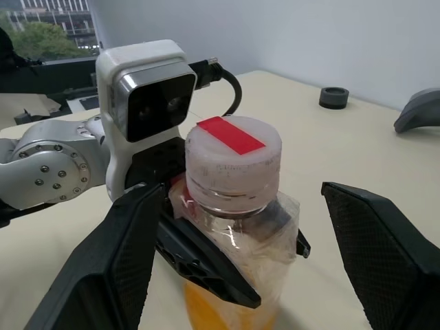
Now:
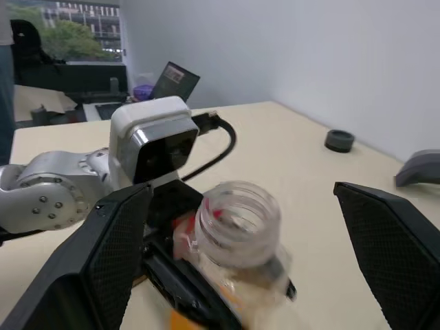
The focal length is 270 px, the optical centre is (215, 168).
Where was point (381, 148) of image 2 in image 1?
[375, 101]
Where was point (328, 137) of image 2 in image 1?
[323, 95]
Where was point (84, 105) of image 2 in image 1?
[68, 101]
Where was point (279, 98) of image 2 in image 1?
[266, 67]
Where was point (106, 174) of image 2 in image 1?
[103, 137]
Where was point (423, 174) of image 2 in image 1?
[422, 116]
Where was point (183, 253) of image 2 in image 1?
moved
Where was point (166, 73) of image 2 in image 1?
hidden
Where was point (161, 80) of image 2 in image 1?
hidden
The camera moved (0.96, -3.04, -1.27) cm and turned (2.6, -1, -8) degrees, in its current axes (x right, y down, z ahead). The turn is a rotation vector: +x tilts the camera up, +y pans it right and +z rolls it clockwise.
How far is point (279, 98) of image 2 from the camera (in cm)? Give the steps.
In image 1: (266, 67)
Lens distortion: small
With the camera's turn undone = (266, 67) rotated by (-2.6, 1, 8) degrees = (283, 89)
Shift in y = 89 - 98 = -9 px, too small to triangulate
Estimated depth ≈ 96.4 cm
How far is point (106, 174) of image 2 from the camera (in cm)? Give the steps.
In image 1: (103, 137)
Lens distortion: small
With the camera's turn undone = (103, 137) rotated by (-2.6, 1, 8) degrees = (114, 135)
Shift in y = 135 - 174 = -39 px
Pixels from centre = 135 - 168 = -33 px
Depth = (focal length × move down - pixels from centre × move ahead) / shift = (270 × (-3.04) - (-33) × (-1.27)) / (-39) = (-820.8 - 41.91) / (-39) = -862.71 / (-39) = 22.1 cm
